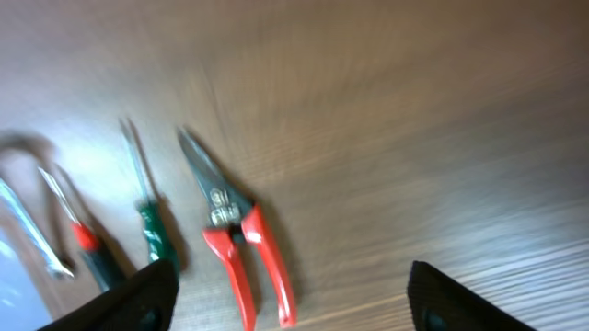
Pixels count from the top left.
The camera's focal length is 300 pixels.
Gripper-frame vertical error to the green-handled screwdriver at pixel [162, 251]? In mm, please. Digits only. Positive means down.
89

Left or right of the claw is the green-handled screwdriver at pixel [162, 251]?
left

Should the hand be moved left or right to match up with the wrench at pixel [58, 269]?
left

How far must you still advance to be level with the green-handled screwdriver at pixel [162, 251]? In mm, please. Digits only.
112

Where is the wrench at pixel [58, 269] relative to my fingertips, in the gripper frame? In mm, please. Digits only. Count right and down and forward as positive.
(-202, 118, 121)

